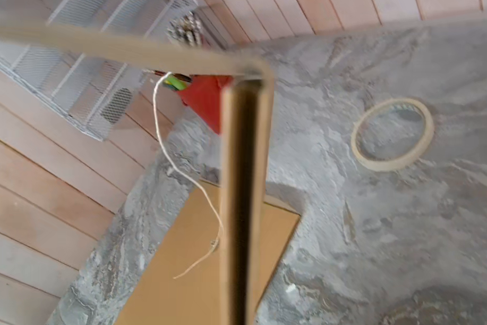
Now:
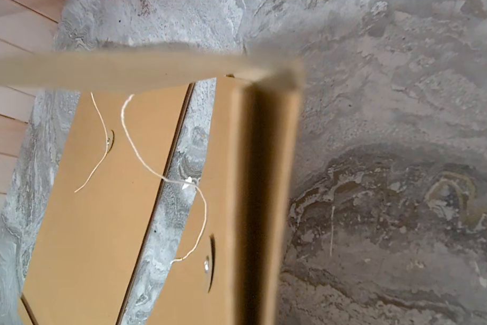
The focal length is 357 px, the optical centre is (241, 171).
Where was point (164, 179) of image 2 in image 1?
[270, 282]
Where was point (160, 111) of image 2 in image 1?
[267, 230]
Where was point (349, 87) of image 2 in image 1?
[428, 245]
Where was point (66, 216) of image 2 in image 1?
[155, 298]
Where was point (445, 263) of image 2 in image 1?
out of view
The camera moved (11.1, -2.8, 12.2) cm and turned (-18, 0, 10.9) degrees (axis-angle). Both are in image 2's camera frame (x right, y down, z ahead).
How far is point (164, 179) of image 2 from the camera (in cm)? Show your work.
In image 1: (270, 282)
Lens distortion: small, but non-square pixels can throw off triangulation
Depth by eye ≈ 32.0 cm
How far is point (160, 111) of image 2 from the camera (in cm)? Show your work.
In image 1: (267, 230)
Lens distortion: small
With the camera's turn undone = (267, 230) rotated by (18, 0, -10.9) degrees = (267, 112)
Parallax in x = 267 − 160 = 107 px
Pixels from centre = 267 − 241 = 26 px
Depth = (focal length × move right − pixels from centre × move ahead) ÷ parallax = (357 × 11.1 − 26 × 12.2) ÷ 107 = (3962.7 − 317.2) ÷ 107 = 3645.5 ÷ 107 = 34.1 cm
